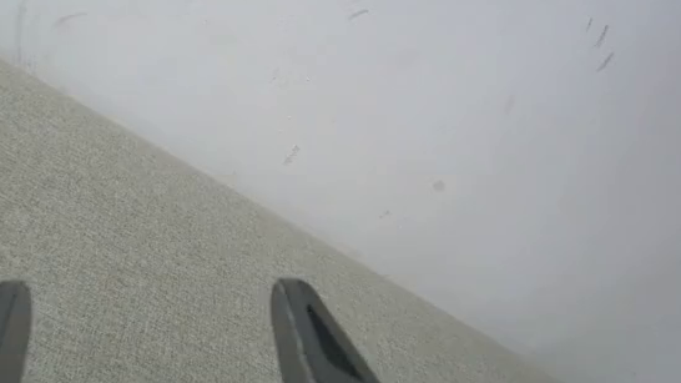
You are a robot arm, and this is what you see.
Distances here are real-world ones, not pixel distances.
The spot at pixel (507, 285) and the spot at pixel (61, 105) are 468 millimetres apart.
The spot at pixel (598, 106) and the spot at pixel (262, 154) are 275 millimetres apart.
The spot at pixel (444, 382) and the spot at pixel (553, 5) are 298 millimetres apart.
The distance from the camera to the spot at pixel (318, 271) is 410 millimetres.
The spot at pixel (507, 285) appears at a camera distance of 657 millimetres.
Ranking the spot at pixel (444, 382) and the spot at pixel (598, 106) by depth, the farther comes out as the spot at pixel (598, 106).
The distance between the lens and the spot at pixel (262, 154) is 575 millimetres.
